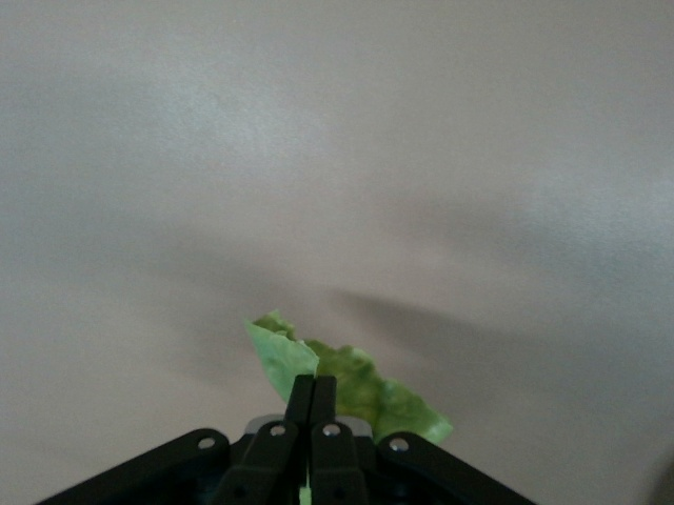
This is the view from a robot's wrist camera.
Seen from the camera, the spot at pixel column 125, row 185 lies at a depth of 0.29 m.
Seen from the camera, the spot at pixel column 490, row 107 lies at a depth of 0.26 m.
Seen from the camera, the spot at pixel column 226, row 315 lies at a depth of 0.30 m.
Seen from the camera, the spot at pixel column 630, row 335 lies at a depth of 0.28 m.
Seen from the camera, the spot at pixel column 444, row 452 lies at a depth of 0.11 m.
